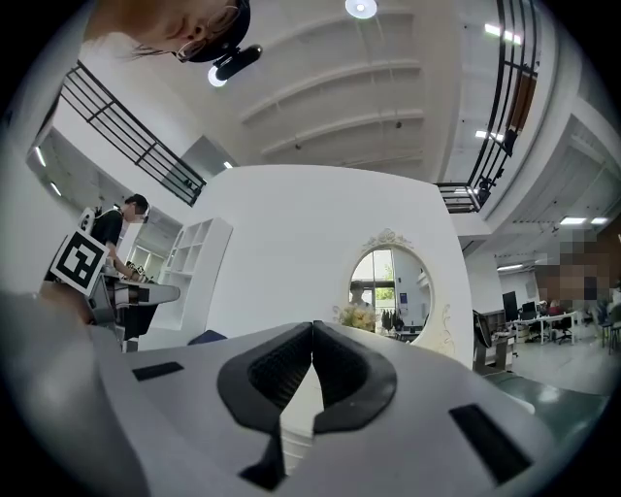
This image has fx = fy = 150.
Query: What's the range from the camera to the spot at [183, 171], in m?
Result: 2.91
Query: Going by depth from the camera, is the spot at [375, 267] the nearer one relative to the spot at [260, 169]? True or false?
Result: true
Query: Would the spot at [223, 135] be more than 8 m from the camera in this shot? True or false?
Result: false
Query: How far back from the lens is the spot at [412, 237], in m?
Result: 0.78
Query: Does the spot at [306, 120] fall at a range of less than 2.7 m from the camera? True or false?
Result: false
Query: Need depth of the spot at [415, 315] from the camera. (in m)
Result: 0.64
